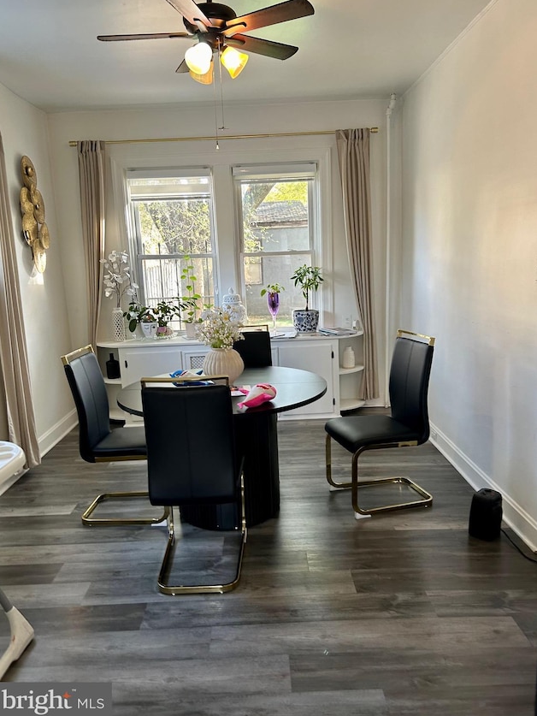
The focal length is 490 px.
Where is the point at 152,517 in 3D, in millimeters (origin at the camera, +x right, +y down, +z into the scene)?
(-674, 925, 2872)

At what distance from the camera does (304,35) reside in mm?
2973

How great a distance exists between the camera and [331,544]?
8.24ft

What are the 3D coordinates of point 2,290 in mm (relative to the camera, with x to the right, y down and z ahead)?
(-1749, -445, 3244)

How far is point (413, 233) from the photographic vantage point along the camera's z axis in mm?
4184

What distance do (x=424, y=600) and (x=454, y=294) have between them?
6.54 feet

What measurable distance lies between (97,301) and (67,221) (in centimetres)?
77

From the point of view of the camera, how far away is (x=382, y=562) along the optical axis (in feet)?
7.67

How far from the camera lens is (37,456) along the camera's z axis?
3518mm

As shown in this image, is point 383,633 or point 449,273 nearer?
point 383,633

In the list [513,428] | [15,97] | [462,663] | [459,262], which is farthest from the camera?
[15,97]

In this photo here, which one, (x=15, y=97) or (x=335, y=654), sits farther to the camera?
(x=15, y=97)

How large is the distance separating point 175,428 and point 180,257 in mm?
2891

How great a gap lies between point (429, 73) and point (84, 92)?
2634mm

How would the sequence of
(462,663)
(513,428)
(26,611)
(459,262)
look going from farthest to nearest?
(459,262), (513,428), (26,611), (462,663)

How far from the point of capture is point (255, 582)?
2228mm

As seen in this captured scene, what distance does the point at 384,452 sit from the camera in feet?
12.1

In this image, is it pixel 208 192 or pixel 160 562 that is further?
pixel 208 192

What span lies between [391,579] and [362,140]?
3593 millimetres

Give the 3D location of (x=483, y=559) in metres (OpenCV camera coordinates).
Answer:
(1.01, 0.95, 2.33)

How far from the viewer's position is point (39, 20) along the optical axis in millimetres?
2684

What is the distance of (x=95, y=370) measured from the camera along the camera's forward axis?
2958mm

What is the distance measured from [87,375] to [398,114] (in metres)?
3.48
